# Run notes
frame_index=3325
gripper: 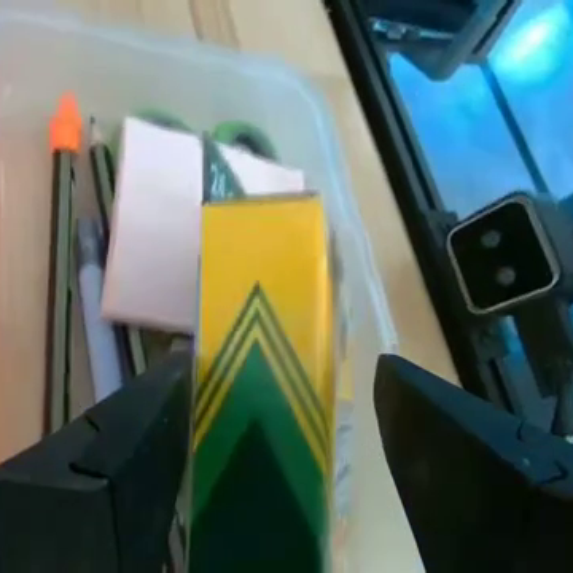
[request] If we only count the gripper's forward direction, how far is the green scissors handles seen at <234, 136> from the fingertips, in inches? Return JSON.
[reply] {"estimate_in": 5.1}
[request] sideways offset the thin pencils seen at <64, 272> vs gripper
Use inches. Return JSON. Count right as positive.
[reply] {"right_in": -2.6}
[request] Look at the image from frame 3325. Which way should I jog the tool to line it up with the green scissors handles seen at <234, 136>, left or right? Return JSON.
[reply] {"estimate": "left"}
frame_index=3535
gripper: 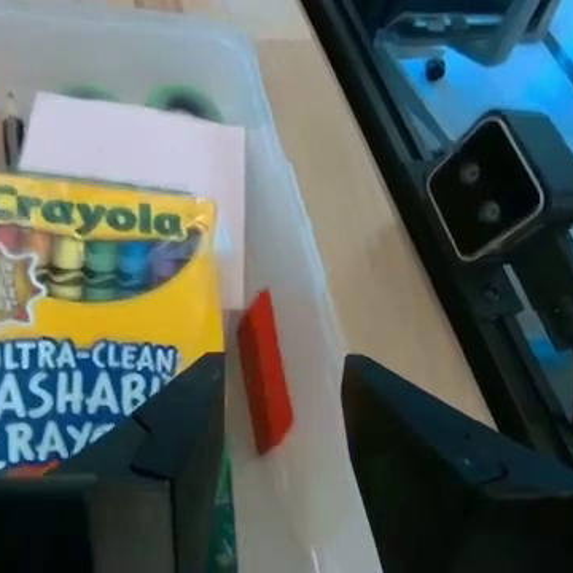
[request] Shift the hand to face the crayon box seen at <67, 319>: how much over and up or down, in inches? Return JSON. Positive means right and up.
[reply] {"right_in": -2.0, "up_in": 0.3}
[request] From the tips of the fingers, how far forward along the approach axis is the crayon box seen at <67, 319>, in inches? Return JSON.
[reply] {"estimate_in": 0.5}
